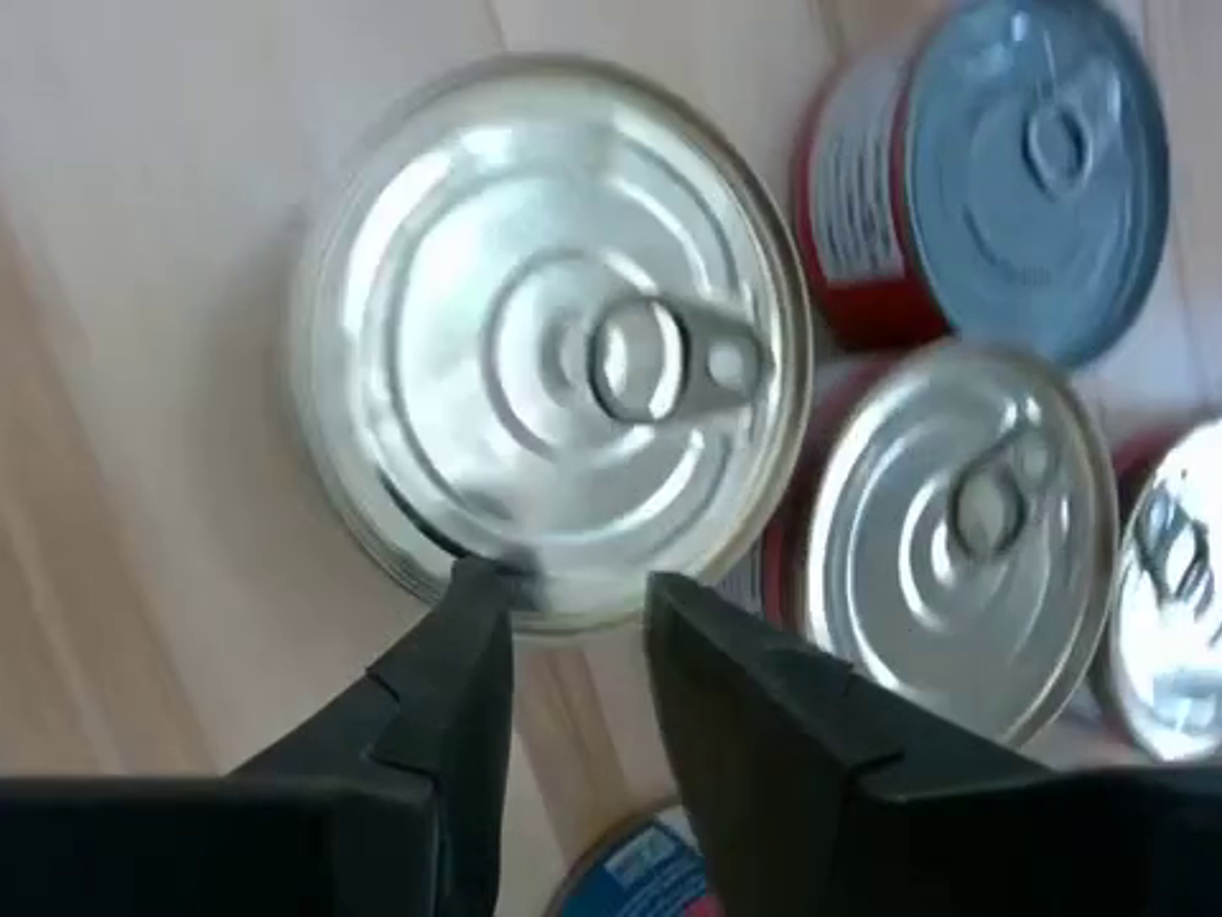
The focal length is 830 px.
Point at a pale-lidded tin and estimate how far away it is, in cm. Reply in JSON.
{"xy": [548, 368], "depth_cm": 12.5}
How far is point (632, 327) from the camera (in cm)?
12.7
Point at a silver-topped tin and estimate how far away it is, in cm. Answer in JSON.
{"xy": [1210, 632], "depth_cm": 20.3}
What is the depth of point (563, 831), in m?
0.17
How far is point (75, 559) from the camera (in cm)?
13.5
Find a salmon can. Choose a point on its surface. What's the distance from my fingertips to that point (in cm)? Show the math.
Where the fingertips would meet: at (587, 604), depth ≈ 10.9 cm
Salmon can: at (978, 179), depth ≈ 16.5 cm
Ahead = object depth − fingertip depth = 16.5 − 10.9 = 5.6 cm
Right of the fingertips ≈ 8.4 cm
Down from the fingertips ≈ -7.5 cm
Distance = √(ahead² + right² + down²) = √(5.6² + 8.4² + (-7.5)²) = 12.6 cm
